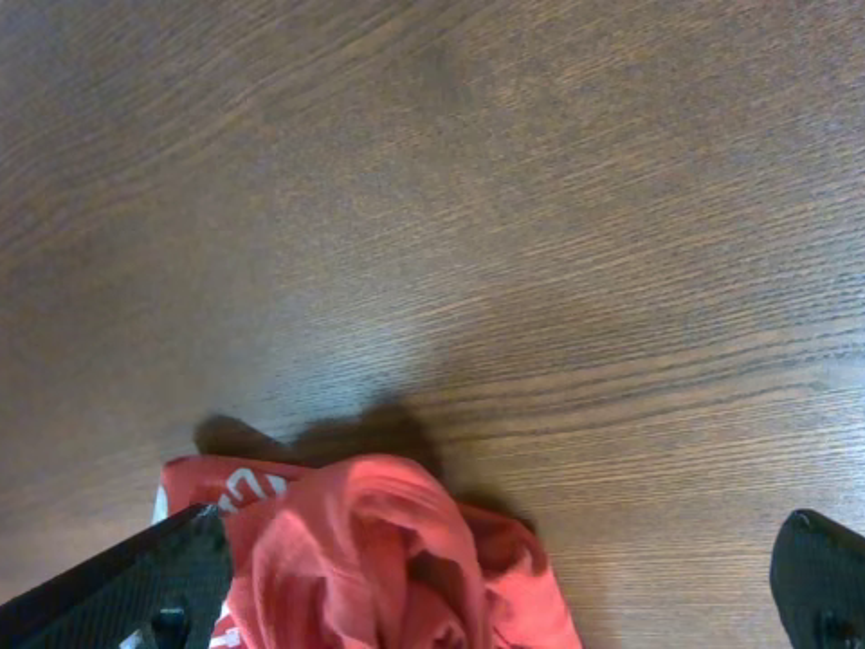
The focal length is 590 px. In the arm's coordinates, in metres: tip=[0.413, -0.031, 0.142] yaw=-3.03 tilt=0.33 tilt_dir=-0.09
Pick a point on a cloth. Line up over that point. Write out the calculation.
Cloth: pixel (381, 566)
Where the gripper would land: (628, 281)
Gap right in the picture ≈ -0.087 m
Gap up in the picture ≈ -0.121 m
Picture right, in the arm's axes = (cos(yaw), sin(yaw)) = (cos(-3.03), sin(-3.03)) = (-0.994, -0.111)
Picture up, in the arm's axes = (-sin(yaw), cos(yaw)) = (0.111, -0.994)
Move = gap right · picture right + gap up · picture up = -0.087 · (-0.994, -0.111) + (-0.121) · (0.111, -0.994) = (0.073, 0.130) m
Target = tip + move = (0.413, -0.031) + (0.073, 0.130) = (0.486, 0.099) m
Distance to move = √(0.073² + 0.130²) = 0.149 m
Lined up already (within 0.02 m)? 0.149 ≥ 0.02, so no
